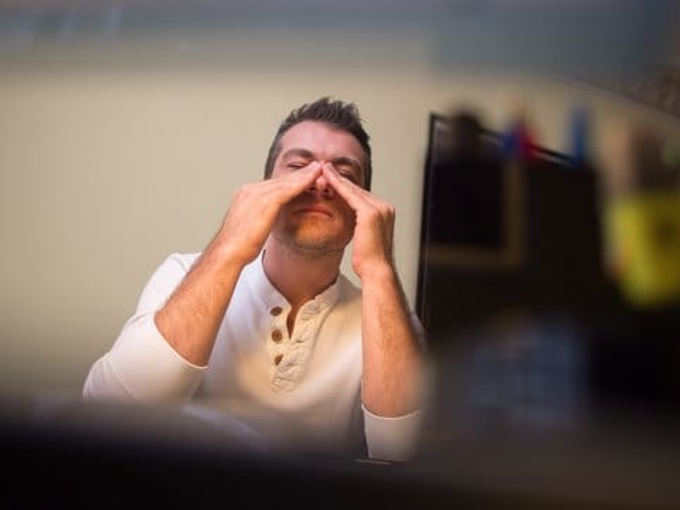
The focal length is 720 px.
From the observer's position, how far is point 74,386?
26.3 inches

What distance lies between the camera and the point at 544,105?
65 centimetres

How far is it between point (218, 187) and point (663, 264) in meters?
0.40

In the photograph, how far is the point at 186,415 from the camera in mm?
646

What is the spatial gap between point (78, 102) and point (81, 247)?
0.49ft

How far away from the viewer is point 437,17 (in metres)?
0.69

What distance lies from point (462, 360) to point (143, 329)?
0.29m

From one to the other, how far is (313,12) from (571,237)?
13.2 inches

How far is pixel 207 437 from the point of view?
0.64 m

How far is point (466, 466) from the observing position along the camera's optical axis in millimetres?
606

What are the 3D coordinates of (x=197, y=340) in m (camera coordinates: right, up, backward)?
(-0.13, -0.08, -0.65)

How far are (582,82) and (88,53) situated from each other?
0.49 m

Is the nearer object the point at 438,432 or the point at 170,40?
the point at 438,432

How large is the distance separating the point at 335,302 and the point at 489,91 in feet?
0.79

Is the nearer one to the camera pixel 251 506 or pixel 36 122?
pixel 251 506

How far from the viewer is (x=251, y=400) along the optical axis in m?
0.65

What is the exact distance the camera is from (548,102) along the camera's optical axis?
653 mm

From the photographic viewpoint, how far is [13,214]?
73 centimetres

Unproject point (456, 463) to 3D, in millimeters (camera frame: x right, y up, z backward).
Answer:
(99, -177, -609)

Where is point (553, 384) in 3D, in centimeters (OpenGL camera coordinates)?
(18, -11, -61)
